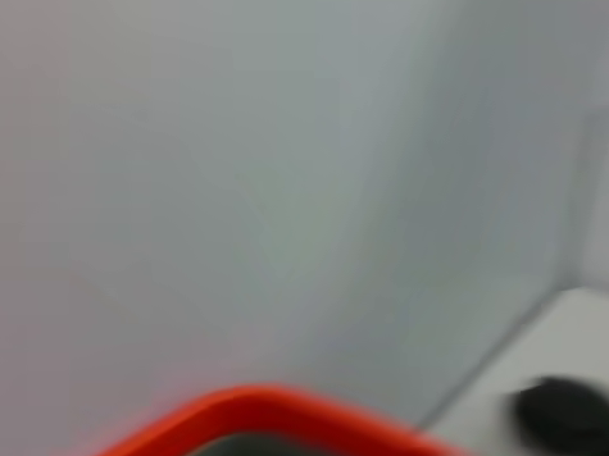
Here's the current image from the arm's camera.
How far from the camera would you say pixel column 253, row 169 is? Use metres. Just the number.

0.435

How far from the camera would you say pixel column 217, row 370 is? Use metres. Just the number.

0.458

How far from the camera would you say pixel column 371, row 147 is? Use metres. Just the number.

0.532

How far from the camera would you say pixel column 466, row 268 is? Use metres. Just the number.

0.710

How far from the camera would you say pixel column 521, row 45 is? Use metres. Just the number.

0.679

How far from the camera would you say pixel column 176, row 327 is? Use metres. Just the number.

0.419

